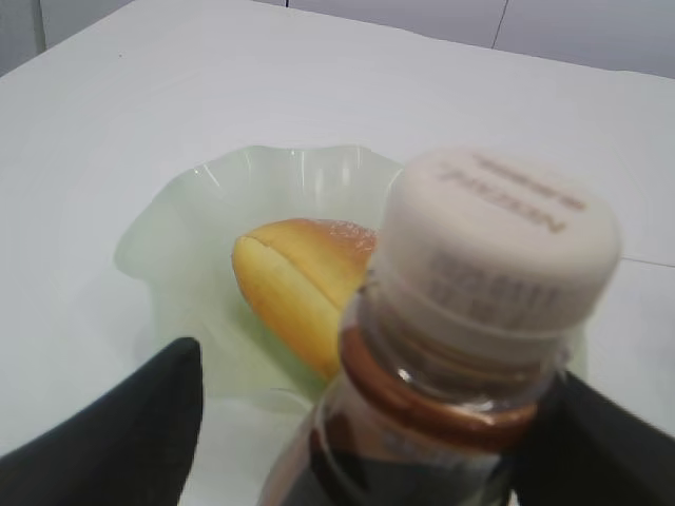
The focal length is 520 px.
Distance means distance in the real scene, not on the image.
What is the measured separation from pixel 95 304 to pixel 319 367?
0.130 m

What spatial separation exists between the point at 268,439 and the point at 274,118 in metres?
0.353

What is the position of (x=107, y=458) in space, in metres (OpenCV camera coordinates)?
(-0.033, 0.031, 0.074)

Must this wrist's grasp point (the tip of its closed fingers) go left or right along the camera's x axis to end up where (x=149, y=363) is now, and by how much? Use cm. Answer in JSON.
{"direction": "left", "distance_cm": 4.0}

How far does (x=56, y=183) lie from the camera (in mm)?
361

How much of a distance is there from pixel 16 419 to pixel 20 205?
16.9cm

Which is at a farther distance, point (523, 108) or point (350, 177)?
point (523, 108)

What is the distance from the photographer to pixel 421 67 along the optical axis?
72.2cm

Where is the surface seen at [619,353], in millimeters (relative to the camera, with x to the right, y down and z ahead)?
(165, 69, 308)

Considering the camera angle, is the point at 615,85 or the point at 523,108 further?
the point at 615,85

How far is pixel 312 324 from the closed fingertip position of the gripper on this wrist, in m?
0.107

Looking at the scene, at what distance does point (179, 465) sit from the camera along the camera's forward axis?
0.104 meters

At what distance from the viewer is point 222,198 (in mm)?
292

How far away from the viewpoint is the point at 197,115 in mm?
486

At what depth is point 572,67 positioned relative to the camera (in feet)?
2.790

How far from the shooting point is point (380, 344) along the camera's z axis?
0.085m

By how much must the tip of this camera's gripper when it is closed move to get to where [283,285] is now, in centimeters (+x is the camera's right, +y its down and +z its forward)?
(-2.7, -0.9, 11.6)

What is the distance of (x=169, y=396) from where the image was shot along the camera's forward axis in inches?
3.84

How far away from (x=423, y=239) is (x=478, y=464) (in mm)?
39

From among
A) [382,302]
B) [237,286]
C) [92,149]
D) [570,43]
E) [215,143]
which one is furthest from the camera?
[570,43]

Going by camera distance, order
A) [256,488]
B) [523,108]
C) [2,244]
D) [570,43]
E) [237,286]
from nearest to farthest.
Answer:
[256,488], [237,286], [2,244], [523,108], [570,43]

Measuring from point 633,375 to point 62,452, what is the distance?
0.304 metres

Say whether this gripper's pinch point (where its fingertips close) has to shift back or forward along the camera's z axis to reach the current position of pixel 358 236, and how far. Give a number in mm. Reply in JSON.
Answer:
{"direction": "forward", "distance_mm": 125}

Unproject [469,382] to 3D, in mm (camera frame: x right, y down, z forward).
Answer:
(20, 22, 79)

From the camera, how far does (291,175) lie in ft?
1.071

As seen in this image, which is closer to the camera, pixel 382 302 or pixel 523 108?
pixel 382 302

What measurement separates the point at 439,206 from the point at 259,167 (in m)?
0.250
